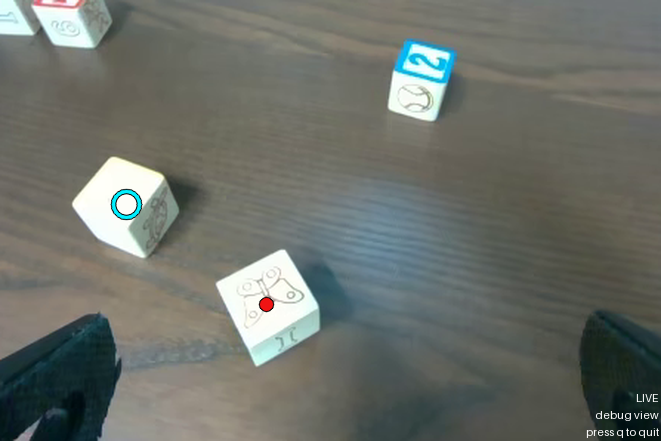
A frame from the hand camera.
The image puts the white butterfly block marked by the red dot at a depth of 7.2 inches.
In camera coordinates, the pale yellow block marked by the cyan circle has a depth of 8.0 inches.
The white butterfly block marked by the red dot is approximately 1.2 inches in width.
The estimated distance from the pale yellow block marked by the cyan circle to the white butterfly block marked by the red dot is 3.0 inches.
